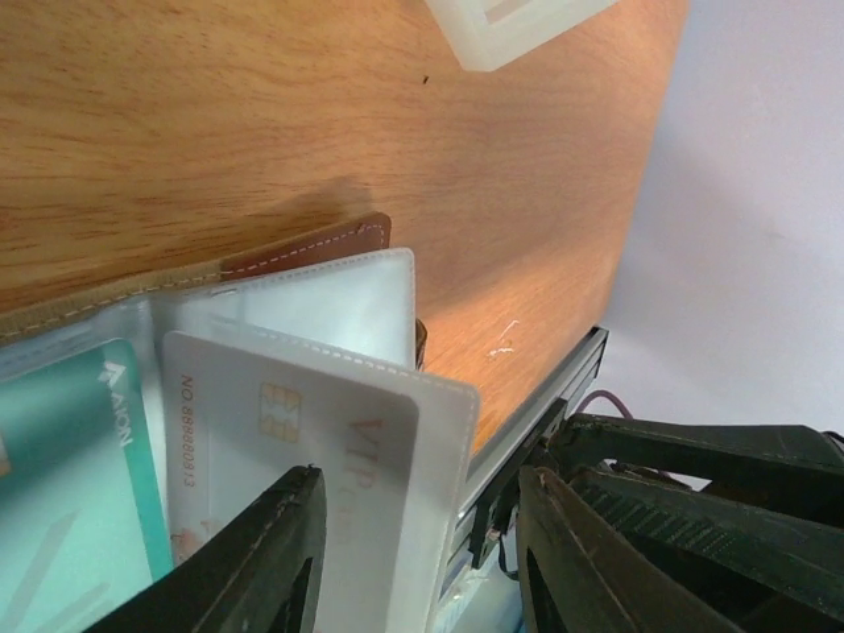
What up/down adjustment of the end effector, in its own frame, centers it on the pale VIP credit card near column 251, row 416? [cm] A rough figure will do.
up 1 cm

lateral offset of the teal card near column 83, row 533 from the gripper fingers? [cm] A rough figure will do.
left 6 cm

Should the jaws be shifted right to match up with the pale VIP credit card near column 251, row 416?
no

